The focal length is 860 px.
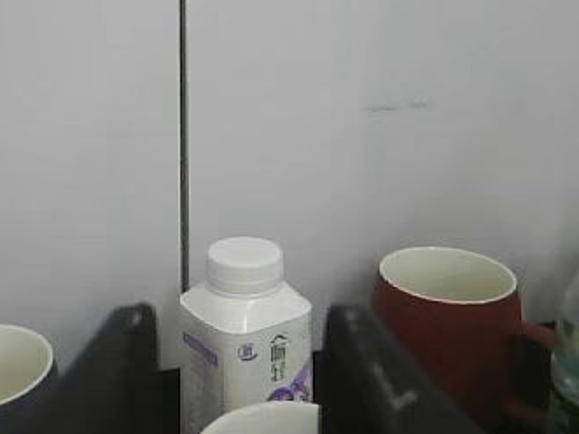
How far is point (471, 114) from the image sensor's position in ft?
1.887

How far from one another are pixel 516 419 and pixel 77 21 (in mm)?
327

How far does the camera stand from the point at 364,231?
0.576 m

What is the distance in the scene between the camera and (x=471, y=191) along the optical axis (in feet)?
1.954

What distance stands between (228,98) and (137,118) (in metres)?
0.056

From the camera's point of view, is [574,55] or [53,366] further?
[574,55]

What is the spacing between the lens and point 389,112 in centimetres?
55.3

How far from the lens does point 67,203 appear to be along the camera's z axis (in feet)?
1.636

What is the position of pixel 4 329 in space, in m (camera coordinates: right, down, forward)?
(-0.144, 0.057, 0.431)

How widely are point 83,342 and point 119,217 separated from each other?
82 mm

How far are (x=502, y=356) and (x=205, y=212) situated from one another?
0.188 meters

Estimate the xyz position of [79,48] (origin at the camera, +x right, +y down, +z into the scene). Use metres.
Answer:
(-0.117, -0.094, 0.469)

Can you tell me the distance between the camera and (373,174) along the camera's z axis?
0.564 meters

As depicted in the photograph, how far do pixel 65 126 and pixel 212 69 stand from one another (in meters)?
0.092

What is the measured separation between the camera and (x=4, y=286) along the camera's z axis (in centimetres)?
50.2

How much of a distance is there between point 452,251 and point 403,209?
0.048 m

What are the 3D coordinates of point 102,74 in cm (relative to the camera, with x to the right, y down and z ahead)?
(-10.6, -8.1, 47.9)

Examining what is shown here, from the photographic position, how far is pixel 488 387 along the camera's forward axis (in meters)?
0.498

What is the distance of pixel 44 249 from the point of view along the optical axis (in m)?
0.503

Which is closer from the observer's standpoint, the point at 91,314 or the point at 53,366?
the point at 53,366
